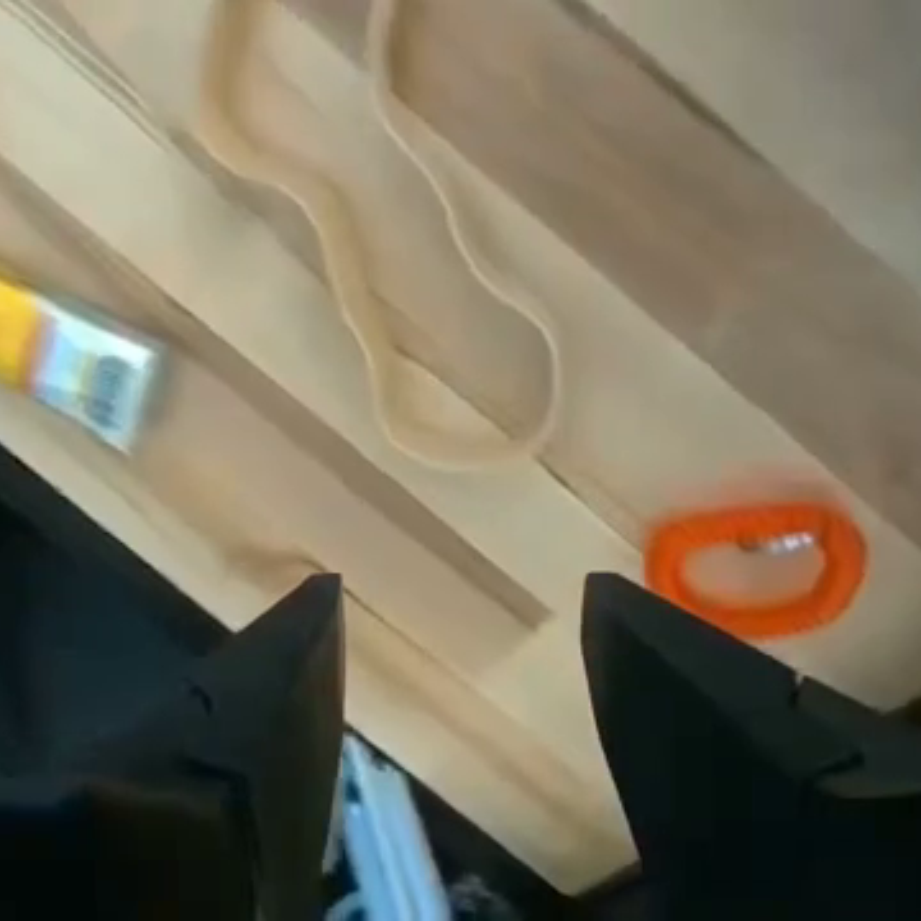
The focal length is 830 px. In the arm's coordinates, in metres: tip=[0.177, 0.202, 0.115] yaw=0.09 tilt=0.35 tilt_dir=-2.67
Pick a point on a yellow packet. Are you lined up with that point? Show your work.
Yellow packet: pixel (24, 344)
Where the gripper would land: (600, 317)
Offset right in the image ≈ -0.161 m
Offset up in the image ≈ -0.017 m
Image right, in the arm's axes = (cos(yaw), sin(yaw)) = (cos(0.09), sin(0.09)) = (0.996, 0.090)
Image up, in the arm's axes = (-sin(yaw), cos(yaw)) = (-0.090, 0.996)
Move = offset right × image right + offset up × image up = -0.161 × (0.996, 0.090) + (-0.017) × (-0.090, 0.996) = (-0.159, -0.031) m
New position = tip + move = (0.177, 0.202) + (-0.159, -0.031) = (0.018, 0.171) m
Distance to move = √((-0.159)² + (-0.031)²) = 0.162 m
Lined up (within 0.02 m)? 0.162 ≥ 0.02, so no
